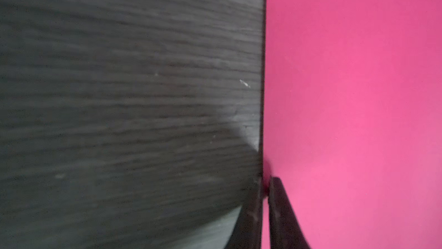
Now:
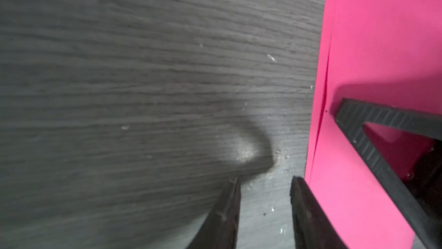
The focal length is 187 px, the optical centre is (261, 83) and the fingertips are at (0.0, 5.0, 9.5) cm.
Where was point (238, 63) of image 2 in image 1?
[205, 91]
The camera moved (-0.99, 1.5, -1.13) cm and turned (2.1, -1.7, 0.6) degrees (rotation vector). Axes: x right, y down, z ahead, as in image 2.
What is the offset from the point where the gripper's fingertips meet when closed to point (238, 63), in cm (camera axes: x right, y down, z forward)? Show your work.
Match in image 1: (205, 91)
Lens distortion: small
Corrected for the turn = (205, 91) rotated by (-2.1, 1.7, -0.6) degrees = (211, 98)
Parallax in y = 98 - 63 = 35 px
Pixels from centre = 98 - 83 = 15 px
Depth = (focal length × move down - pixels from centre × move ahead) / parallax = (187 × 1.5 - 15 × (-1.13)) / 35 = (280.5 - (-16.95)) / 35 = 297.45 / 35 = 8.5 cm
Right of the camera = (x - centre x) × depth / focal length = (238 - 261) × 8.5 / 187 = -1.0 cm
Down from the camera = (y - centre y) × depth / focal length = (63 - 83) × 8.5 / 187 = -0.9 cm
Offset = (right, down, depth) - fingertips = (-1.0, -0.9, 8.5) - (0.0, 5.0, 9.5) = (-1.0, -5.9, -1.0) cm
Is that point where the fingertips would close? no
